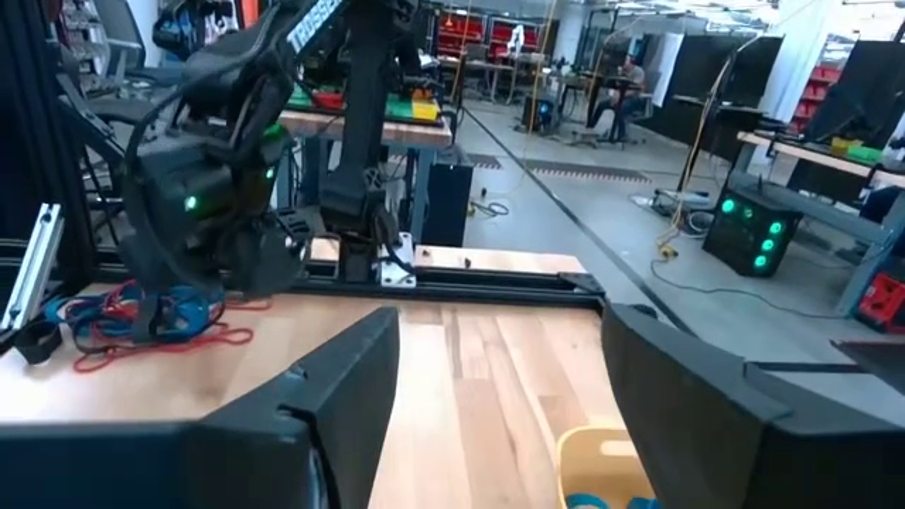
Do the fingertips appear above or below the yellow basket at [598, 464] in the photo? above
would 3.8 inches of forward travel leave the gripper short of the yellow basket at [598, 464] yes
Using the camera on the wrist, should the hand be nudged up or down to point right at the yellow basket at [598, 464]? down
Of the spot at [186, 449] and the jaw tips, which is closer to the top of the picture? the jaw tips
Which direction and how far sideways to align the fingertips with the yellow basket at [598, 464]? right by 4.4 inches
